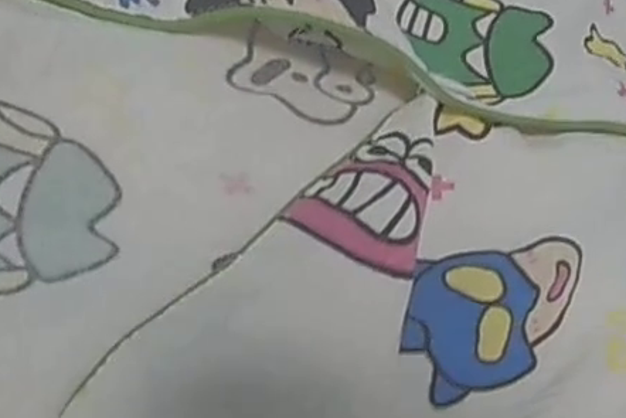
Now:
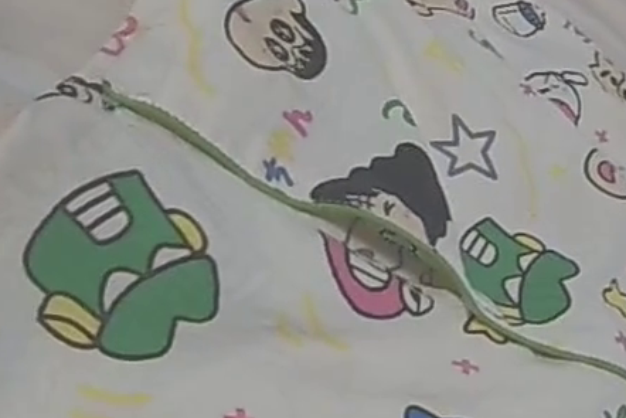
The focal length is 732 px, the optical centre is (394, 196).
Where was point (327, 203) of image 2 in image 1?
[211, 12]
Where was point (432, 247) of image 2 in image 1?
[363, 30]
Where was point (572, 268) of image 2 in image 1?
[543, 20]
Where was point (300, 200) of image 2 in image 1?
[175, 19]
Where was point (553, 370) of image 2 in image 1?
[553, 152]
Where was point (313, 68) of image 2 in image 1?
out of view
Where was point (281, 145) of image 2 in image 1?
out of view
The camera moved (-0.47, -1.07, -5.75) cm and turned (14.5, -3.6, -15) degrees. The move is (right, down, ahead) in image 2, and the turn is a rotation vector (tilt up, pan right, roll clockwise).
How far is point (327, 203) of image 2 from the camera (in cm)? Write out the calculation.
Match in image 1: (211, 12)
Lens distortion: too large to triangulate
Depth: about 23.4 cm
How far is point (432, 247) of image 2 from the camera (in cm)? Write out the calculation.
Match in image 1: (363, 30)
Lens distortion: small
Corrected for the turn = (363, 30) rotated by (-14.5, 3.6, 15) degrees = (428, 220)
Disparity in y = 220 - 247 = -27 px
Pixels from centre = 220 - 196 = 24 px
Depth = (focal length * move down - pixels from centre * move ahead) / disparity = (732 * (-1.07) - 24 * (-5.75)) / (-27) = (-783.24 - (-138)) / (-27) = -645.24 / (-27) = 23.9 cm
